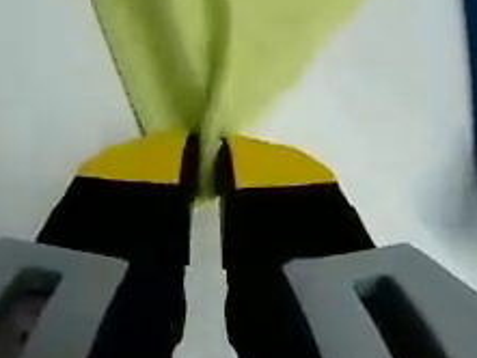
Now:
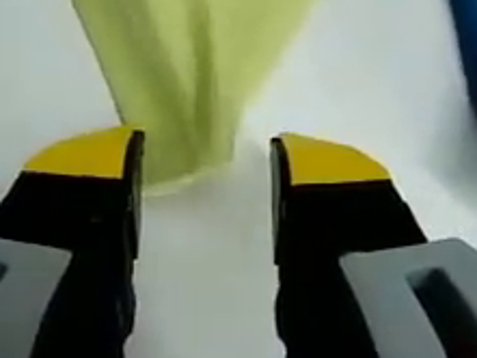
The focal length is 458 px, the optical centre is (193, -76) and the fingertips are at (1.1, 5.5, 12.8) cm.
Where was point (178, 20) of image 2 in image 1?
[201, 36]
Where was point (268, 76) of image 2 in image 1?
[280, 96]
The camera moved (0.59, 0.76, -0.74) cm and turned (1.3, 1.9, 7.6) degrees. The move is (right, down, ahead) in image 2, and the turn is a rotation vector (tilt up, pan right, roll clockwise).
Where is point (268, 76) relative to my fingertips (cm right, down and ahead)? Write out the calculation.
Match in image 1: (280, 96)
Lens distortion: too large to triangulate
Estimated depth ≈ 14.0 cm
Right of the camera ≈ 2.4 cm
Down from the camera ≈ 4.9 cm
Offset = (right, down, depth) - fingertips = (2.4, 4.9, 14.0) - (1.1, 5.5, 12.8) = (1.3, -0.6, 1.2) cm
Between the fingers? maybe
